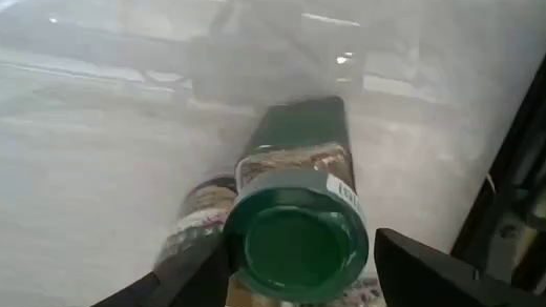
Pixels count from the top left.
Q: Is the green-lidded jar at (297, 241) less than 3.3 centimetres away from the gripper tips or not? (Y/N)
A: Y
